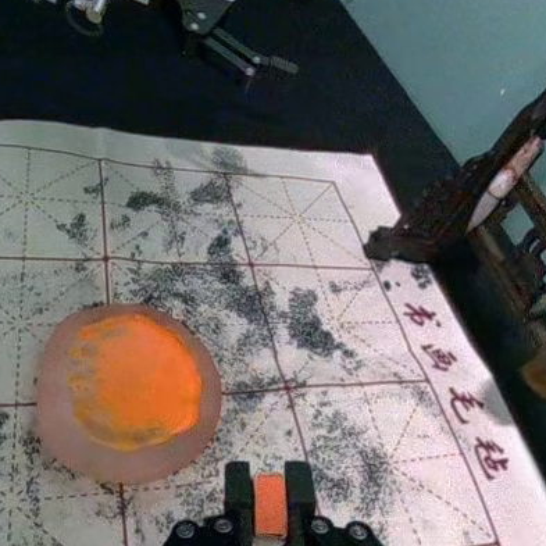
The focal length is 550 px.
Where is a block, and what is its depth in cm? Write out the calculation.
Position in the image: (271, 509)
Opposite edges: (270, 474), (270, 538)
Apparent size = 538 - 474 = 64 px
Real size ≈ 1.7 cm
Distance = focal length * real size / apparent size = 550 * 1.7 / 64 = 14.6 cm
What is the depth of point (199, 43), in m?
0.33
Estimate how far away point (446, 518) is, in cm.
29.4
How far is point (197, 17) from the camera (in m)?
0.33
